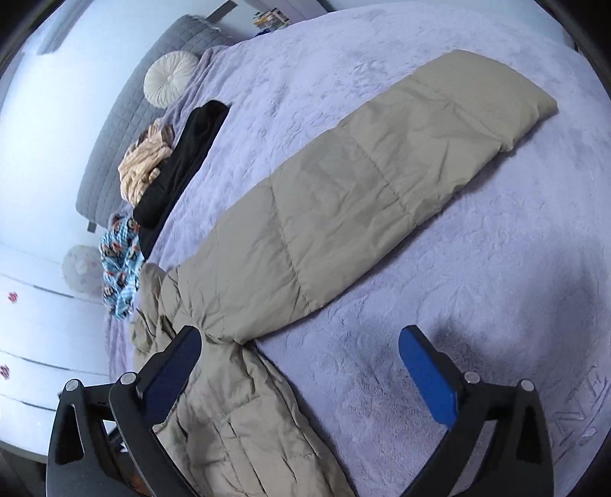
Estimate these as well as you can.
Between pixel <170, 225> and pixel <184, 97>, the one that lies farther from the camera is pixel <184, 97>.
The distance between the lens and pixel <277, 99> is 35.2 cm.
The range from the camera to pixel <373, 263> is 16.8 cm.
